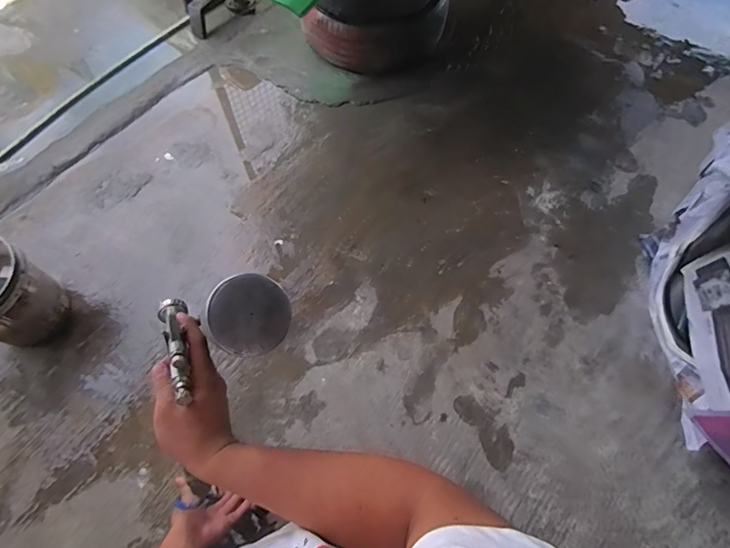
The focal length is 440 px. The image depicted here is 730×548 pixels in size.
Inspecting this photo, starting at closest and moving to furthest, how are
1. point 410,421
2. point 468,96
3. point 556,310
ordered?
point 410,421 → point 556,310 → point 468,96

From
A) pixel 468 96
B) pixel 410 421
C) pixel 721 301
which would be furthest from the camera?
pixel 468 96

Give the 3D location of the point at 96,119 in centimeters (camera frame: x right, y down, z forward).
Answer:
(-107.9, -62.3, 176.9)

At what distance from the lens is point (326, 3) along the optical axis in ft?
5.892

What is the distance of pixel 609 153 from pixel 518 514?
57.81 inches

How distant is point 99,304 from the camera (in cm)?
150.8

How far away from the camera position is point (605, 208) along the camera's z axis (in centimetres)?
177.0

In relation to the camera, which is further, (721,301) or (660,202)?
(660,202)

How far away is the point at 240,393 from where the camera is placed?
141.3 cm

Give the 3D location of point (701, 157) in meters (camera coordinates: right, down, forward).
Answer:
(1.407, -0.487, 1.839)

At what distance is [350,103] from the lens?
1945 mm

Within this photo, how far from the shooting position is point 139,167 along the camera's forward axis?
5.655 ft

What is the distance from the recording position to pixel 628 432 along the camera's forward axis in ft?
4.670

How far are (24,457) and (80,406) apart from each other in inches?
7.49

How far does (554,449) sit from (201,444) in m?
1.274

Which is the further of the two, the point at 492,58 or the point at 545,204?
the point at 492,58

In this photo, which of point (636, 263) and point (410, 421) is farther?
point (636, 263)

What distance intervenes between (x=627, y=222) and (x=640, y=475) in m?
0.929

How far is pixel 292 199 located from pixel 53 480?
1.185 meters

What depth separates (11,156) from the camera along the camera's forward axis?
1676mm

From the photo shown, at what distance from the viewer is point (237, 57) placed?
203.9 centimetres

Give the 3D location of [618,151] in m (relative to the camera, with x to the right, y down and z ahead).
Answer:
(1.080, -0.522, 1.872)

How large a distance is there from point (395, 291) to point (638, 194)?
1.088m
